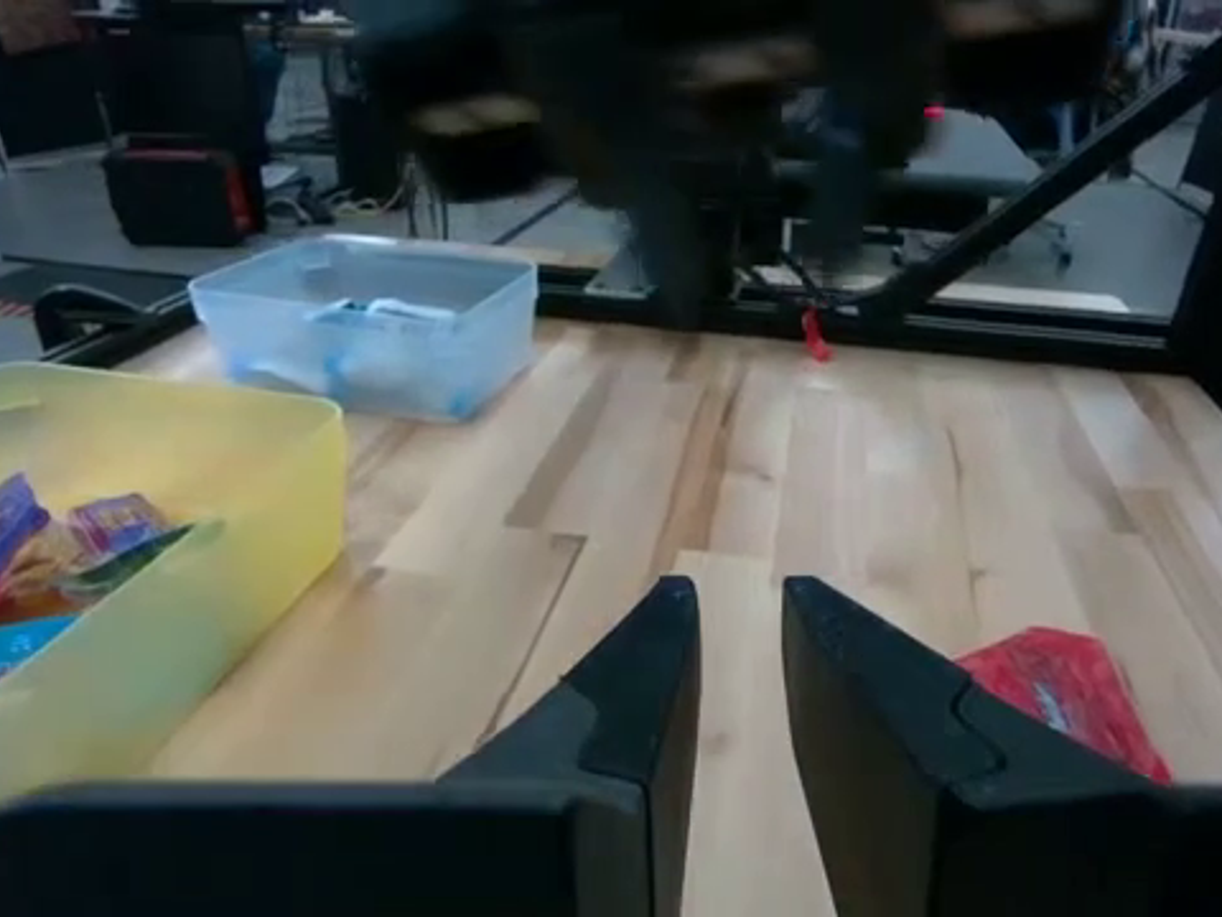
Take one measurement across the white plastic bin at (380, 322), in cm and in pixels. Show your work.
True span ≈ 20.0 cm
Edges: (192, 300), (530, 346)
Span in pixels = sqrt((530 - 192)^2 + (346 - 300)^2) = 341 px
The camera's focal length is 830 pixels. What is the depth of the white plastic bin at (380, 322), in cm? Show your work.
Distance from the camera = focal length * true span / span in pixels = 830 * 20.0 / 341 = 48.7 cm
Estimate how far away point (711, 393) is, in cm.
53.1
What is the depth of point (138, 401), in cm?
37.8
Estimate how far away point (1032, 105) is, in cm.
20.4
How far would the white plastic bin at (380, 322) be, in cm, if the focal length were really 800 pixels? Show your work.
Distance from the camera = focal length * true span / span in pixels = 800 * 20.0 / 341 = 46.9 cm
